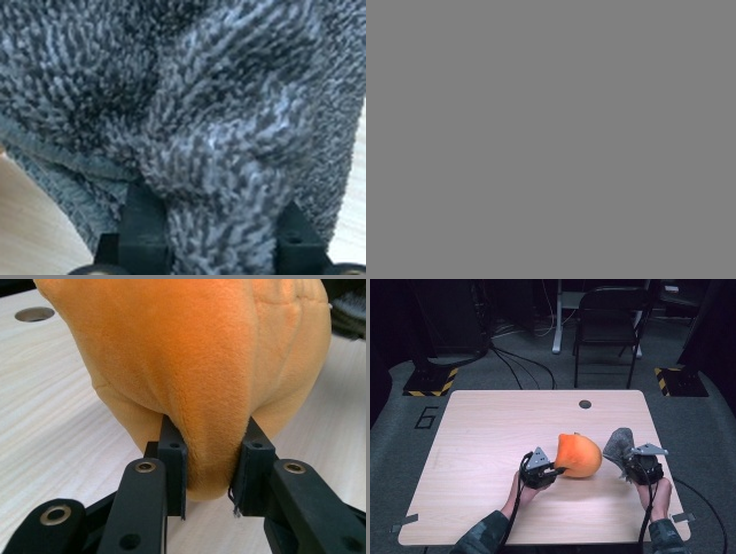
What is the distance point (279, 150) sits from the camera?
0.250 ft

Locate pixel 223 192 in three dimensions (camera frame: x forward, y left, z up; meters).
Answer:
(0.076, -0.007, -0.009)

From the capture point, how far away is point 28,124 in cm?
8.6

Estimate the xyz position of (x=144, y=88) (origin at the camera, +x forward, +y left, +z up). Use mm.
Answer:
(89, 8, 9)

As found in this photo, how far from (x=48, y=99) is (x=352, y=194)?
0.611ft

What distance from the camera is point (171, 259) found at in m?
0.08

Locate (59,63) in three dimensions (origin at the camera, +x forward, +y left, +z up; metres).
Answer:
(0.083, 0.023, 0.013)

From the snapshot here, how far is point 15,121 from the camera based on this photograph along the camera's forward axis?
85mm

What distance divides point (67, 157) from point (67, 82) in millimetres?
16

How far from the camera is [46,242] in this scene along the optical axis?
0.19m

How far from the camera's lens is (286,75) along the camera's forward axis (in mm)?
78

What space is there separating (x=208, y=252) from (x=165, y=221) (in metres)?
0.01

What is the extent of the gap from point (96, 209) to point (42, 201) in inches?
4.70

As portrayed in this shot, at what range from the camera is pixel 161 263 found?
75 millimetres

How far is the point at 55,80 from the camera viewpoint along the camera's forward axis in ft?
0.27

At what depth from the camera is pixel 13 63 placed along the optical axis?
0.267ft
